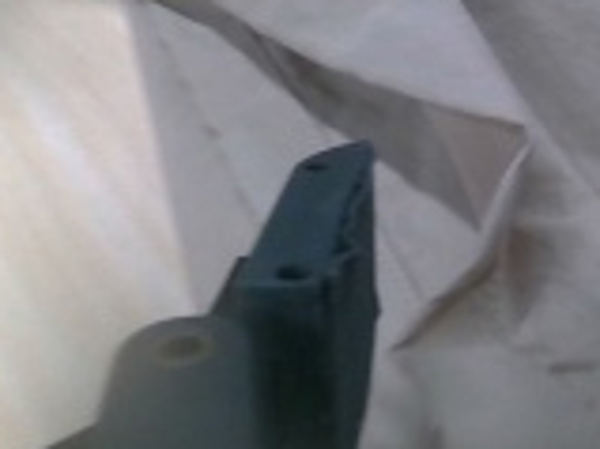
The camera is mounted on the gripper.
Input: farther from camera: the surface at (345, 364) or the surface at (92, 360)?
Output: the surface at (92, 360)
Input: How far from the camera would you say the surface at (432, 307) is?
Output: 147 mm
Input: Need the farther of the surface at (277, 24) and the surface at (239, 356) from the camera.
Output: the surface at (277, 24)
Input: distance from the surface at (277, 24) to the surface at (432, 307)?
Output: 84 mm
